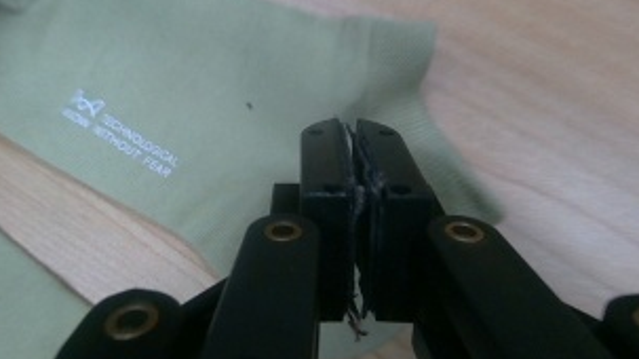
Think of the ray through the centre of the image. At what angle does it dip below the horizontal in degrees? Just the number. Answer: 78
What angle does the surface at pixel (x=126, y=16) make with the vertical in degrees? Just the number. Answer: 86
